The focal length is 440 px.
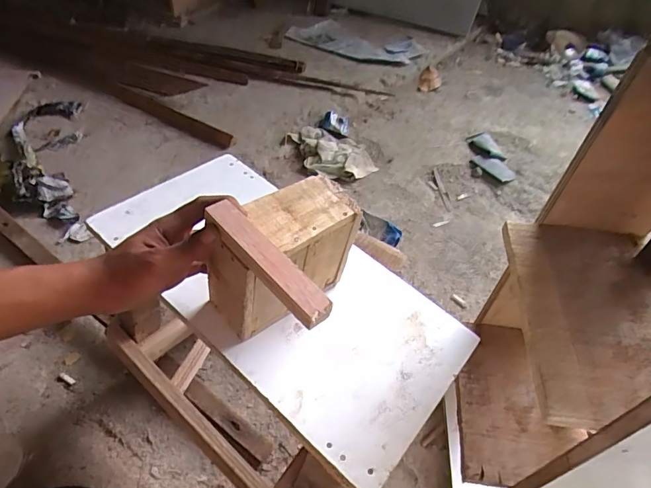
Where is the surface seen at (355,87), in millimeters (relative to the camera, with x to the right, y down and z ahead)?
(91, -475, 1341)

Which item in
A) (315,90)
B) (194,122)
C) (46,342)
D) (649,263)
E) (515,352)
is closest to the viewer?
(649,263)

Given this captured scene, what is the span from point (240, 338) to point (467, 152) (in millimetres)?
978

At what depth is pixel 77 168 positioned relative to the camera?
3.359 feet

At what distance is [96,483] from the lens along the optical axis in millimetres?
600

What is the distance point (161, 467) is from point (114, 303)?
1.222 feet

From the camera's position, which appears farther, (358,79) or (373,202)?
(358,79)

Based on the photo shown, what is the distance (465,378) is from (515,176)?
2.547ft

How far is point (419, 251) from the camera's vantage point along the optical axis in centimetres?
96.1

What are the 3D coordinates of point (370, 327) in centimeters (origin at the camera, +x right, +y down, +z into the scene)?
(4.9, 9.3, 49.0)

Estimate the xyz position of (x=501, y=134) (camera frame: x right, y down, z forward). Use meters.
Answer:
(0.528, -0.328, 1.322)

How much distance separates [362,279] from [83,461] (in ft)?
1.54

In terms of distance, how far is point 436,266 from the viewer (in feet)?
3.06

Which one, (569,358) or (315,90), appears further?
(315,90)

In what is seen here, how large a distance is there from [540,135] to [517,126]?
7.2cm

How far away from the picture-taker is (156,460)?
63.1cm

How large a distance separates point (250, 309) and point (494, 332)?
13.47 inches

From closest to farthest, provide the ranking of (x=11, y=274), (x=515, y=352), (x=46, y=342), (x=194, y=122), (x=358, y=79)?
(x=11, y=274) → (x=515, y=352) → (x=46, y=342) → (x=194, y=122) → (x=358, y=79)

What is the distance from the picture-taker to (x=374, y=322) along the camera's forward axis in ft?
1.62

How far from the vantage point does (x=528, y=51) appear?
1745 millimetres

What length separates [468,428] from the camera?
1.622 ft

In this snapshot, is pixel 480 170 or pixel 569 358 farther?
pixel 480 170

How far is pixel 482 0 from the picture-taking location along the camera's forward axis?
1742mm
